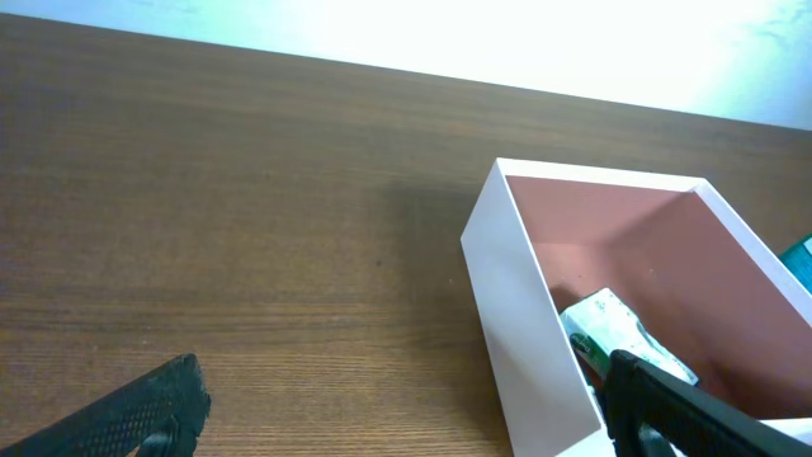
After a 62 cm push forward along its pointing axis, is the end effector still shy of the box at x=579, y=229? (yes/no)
No.
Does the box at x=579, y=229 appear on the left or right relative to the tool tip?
right
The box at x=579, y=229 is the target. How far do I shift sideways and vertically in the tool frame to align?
Right: 15.6 cm; down: 9.2 cm.
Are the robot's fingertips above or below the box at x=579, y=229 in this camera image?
Below.
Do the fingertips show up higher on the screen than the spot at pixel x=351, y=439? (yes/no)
Yes.
